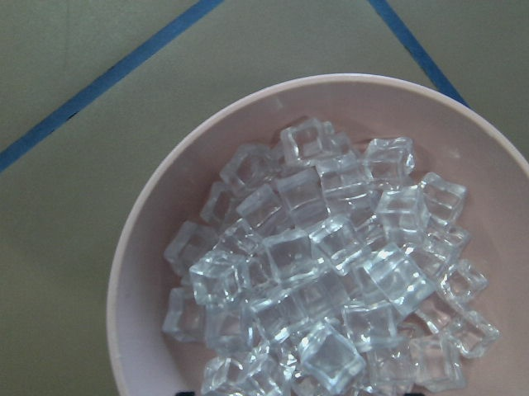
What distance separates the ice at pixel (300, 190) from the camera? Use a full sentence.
From where the picture was taken, the ice at pixel (300, 190) is about 20.6 centimetres away.
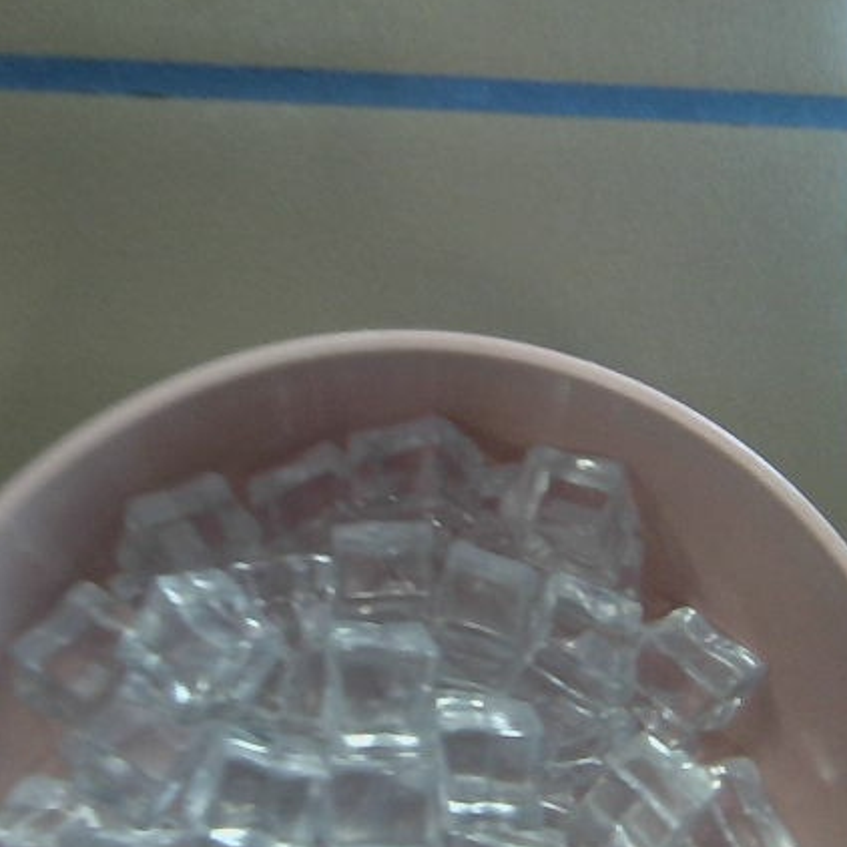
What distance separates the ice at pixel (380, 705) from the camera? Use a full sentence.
From where the picture was taken, the ice at pixel (380, 705) is about 20.1 centimetres away.
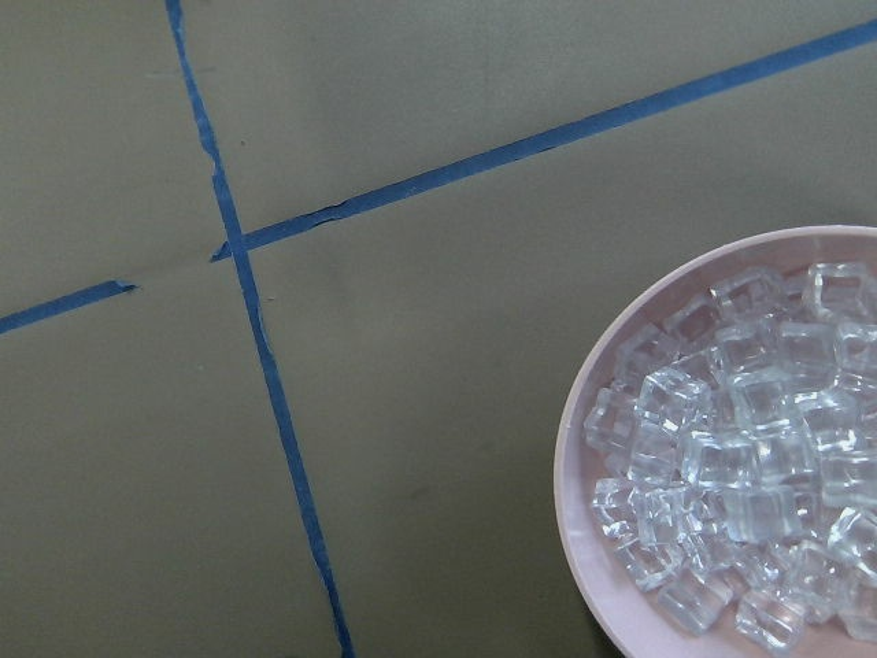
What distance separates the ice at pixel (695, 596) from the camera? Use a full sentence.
From where the picture was taken, the ice at pixel (695, 596) is about 29.7 centimetres away.
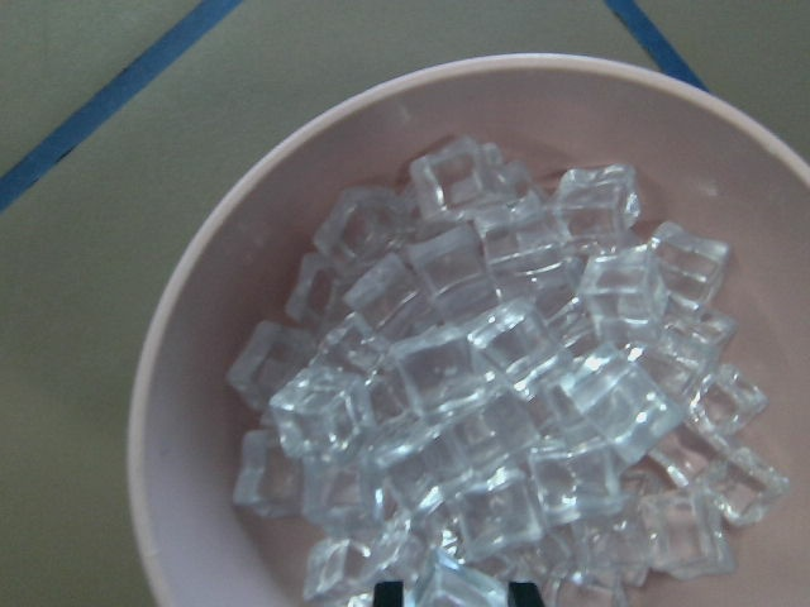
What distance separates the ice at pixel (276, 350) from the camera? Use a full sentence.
From where the picture was taken, the ice at pixel (276, 350) is about 19.3 centimetres away.
